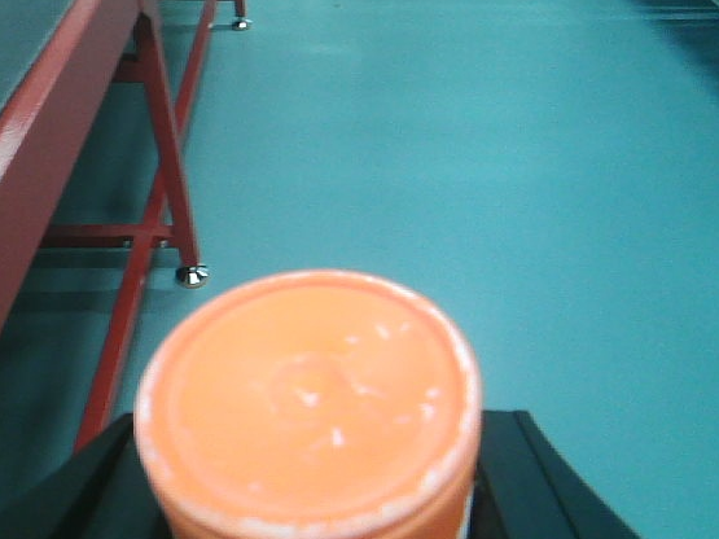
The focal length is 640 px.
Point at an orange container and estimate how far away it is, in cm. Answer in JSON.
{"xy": [308, 408], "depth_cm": 9.6}
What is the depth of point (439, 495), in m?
0.087
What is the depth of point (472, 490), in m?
0.104
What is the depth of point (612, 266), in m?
1.559
